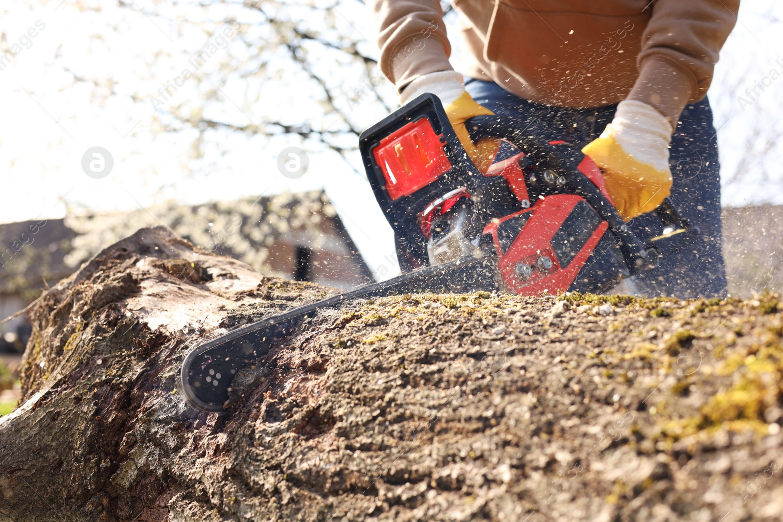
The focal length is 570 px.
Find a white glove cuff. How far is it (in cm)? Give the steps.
Pixel: (642, 133)
Opposite edges: (618, 105), (668, 168)
Size in the image = √((668 - 618)² + (168 - 105)²) = 80 px
Actual size ≈ 10.3 cm
Depth = focal length × actual size / size in the image = 570 × 10.3 / 80 = 73.4 cm
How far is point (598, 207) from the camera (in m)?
0.672
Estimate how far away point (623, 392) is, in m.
0.319
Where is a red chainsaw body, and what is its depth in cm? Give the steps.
Pixel: (451, 181)
Opposite edges: (362, 146), (592, 252)
Size in the image = √((592 - 362)² + (252 - 146)²) = 253 px
Actual size ≈ 28.9 cm
Depth = focal length × actual size / size in the image = 570 × 28.9 / 253 = 65.1 cm
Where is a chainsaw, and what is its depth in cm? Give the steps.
Pixel: (467, 231)
Opposite edges: (185, 360), (666, 199)
Size in the image = √((666 - 185)² + (360 - 199)²) = 507 px
Actual size ≈ 57.9 cm
Depth = focal length × actual size / size in the image = 570 × 57.9 / 507 = 65.1 cm
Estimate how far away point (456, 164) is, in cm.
63.4
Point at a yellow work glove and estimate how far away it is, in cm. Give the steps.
Pixel: (635, 157)
Opposite edges: (633, 101), (635, 216)
Size in the image = √((635 - 633)² + (216 - 101)²) = 115 px
Actual size ≈ 14.7 cm
Depth = focal length × actual size / size in the image = 570 × 14.7 / 115 = 72.9 cm
